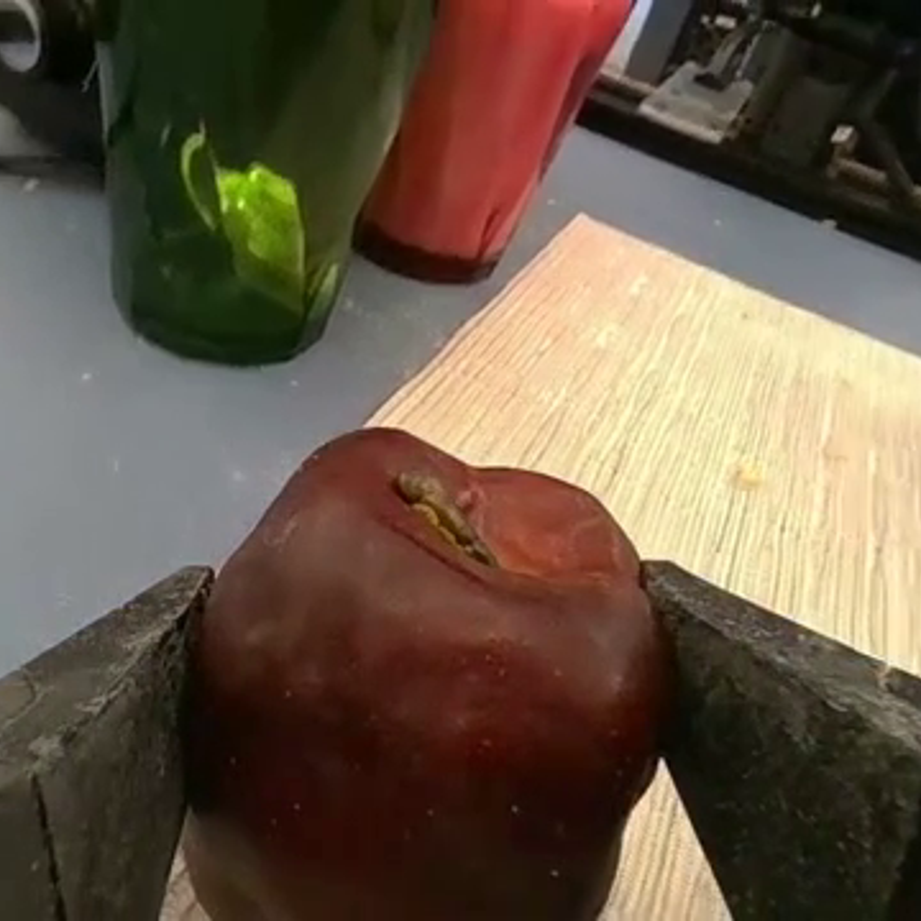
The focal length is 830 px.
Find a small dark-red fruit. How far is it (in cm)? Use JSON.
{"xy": [425, 669], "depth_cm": 8.0}
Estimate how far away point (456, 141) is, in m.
0.261
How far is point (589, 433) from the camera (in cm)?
24.7
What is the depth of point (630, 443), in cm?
24.8
